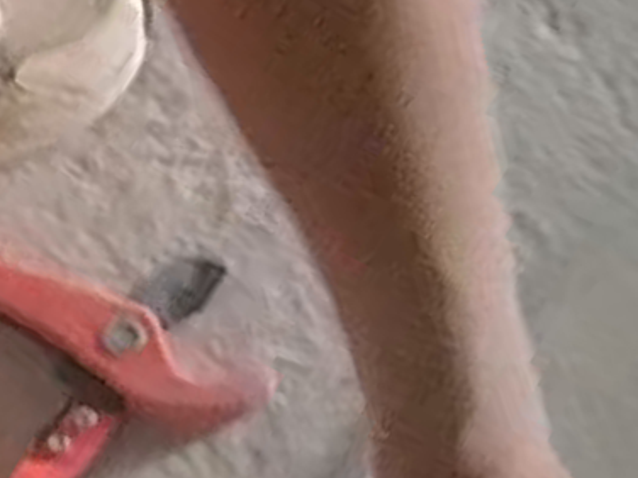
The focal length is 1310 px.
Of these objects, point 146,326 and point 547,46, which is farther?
point 547,46

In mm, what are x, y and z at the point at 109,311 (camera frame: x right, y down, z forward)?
(-83, 29, 517)

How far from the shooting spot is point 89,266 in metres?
0.551

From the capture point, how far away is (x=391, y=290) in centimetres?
36.2

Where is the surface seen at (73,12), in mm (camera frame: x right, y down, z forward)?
(-107, -98, 561)

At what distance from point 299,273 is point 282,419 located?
2.77 inches

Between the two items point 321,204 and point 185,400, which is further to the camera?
point 185,400

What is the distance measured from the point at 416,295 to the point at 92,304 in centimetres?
20.2

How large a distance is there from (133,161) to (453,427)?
0.270 metres

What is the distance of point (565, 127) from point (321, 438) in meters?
0.185

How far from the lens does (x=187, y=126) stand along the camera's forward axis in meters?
0.588

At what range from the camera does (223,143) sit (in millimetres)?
590

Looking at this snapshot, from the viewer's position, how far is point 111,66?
570mm

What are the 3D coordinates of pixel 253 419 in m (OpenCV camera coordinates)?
(-0.025, 0.069, 0.502)

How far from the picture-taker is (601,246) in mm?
552

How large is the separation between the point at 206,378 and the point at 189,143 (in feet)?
0.407

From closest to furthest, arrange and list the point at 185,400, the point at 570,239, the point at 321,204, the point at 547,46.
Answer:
the point at 321,204
the point at 185,400
the point at 570,239
the point at 547,46

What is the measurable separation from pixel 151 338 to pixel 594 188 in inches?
7.93

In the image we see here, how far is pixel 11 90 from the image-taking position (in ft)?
1.800

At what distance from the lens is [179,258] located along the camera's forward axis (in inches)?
21.68

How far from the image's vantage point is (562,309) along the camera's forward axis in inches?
20.82

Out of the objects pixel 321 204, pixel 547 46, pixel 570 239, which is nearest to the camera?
pixel 321 204
